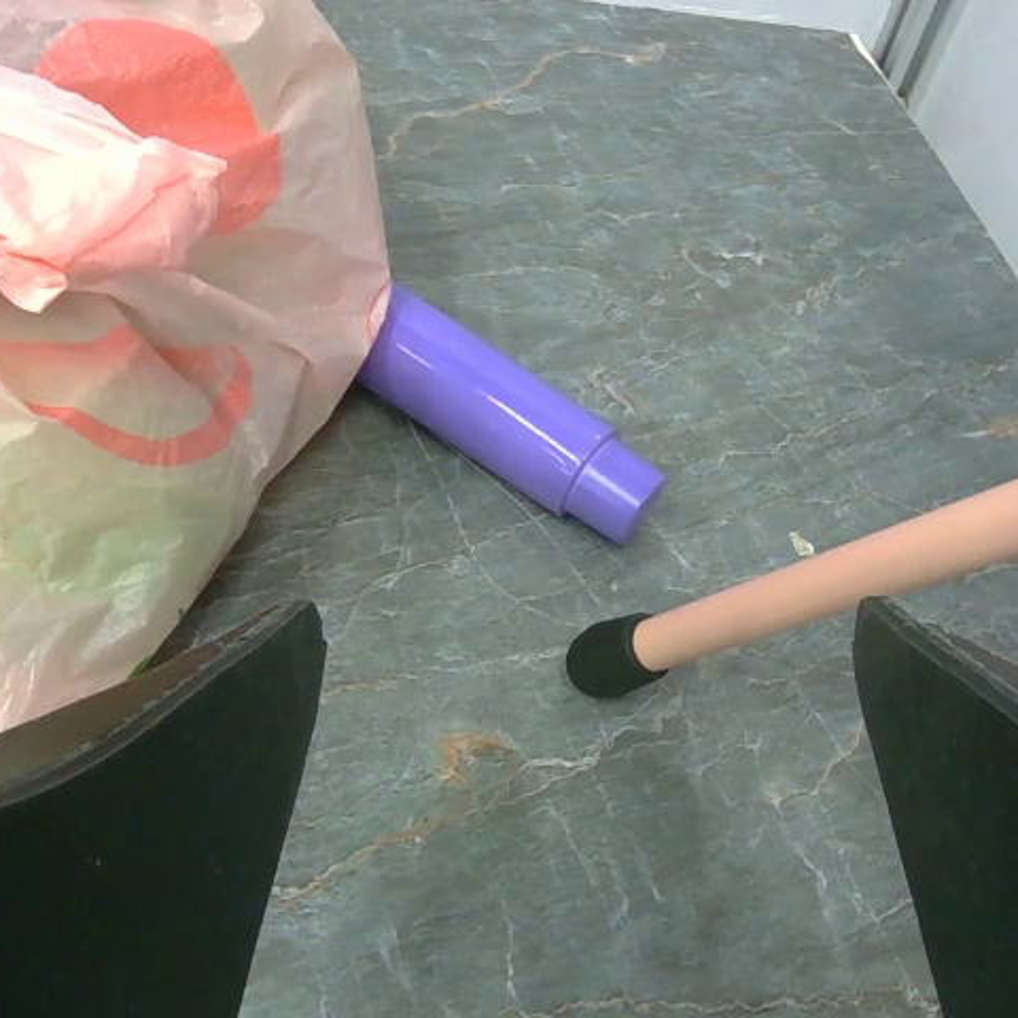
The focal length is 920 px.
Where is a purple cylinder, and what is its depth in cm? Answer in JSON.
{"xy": [497, 414], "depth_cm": 26.6}
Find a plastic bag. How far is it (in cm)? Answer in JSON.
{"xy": [20, 359], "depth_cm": 16.7}
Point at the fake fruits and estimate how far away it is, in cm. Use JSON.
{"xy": [60, 518], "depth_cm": 17.6}
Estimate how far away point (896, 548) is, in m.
0.176
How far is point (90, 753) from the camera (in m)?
0.084
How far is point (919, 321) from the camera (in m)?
0.374
